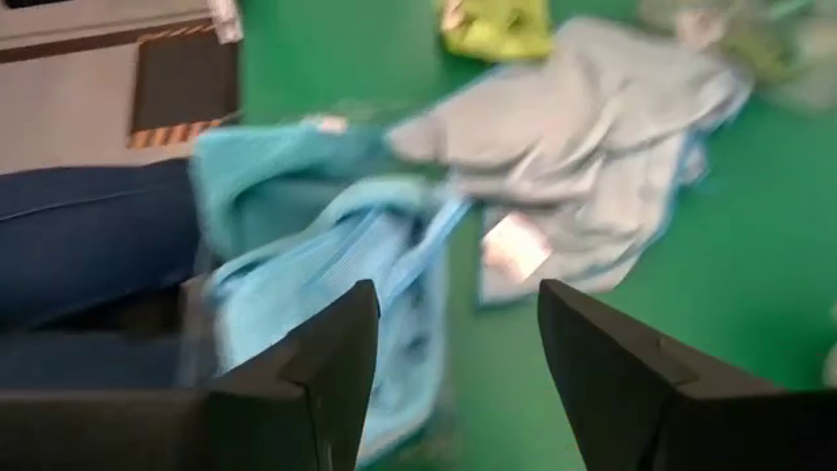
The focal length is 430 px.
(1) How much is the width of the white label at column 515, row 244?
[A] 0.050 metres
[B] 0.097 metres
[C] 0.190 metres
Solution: A
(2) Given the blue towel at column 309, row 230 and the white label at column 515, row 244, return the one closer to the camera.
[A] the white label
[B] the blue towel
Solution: B
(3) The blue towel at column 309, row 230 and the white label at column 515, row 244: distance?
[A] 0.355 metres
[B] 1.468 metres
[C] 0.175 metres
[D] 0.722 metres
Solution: C
